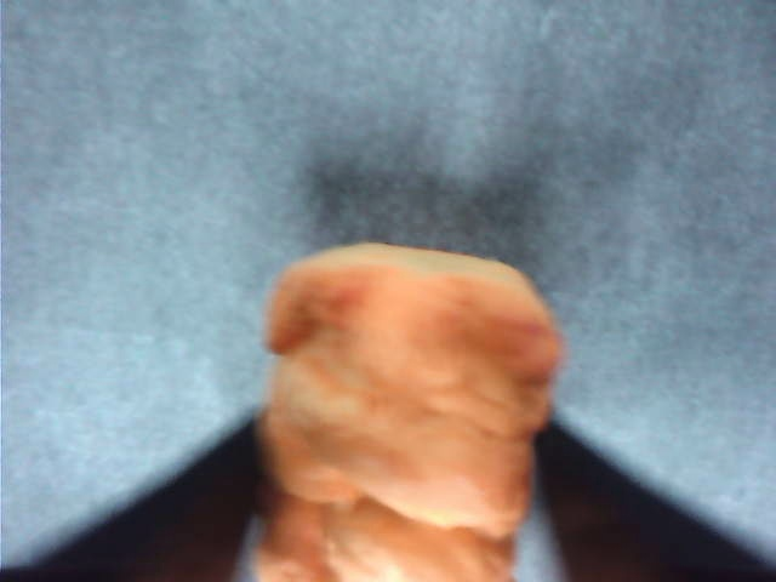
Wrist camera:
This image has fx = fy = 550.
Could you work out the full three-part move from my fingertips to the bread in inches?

0.0 right, then 1.0 up, then 1.4 back

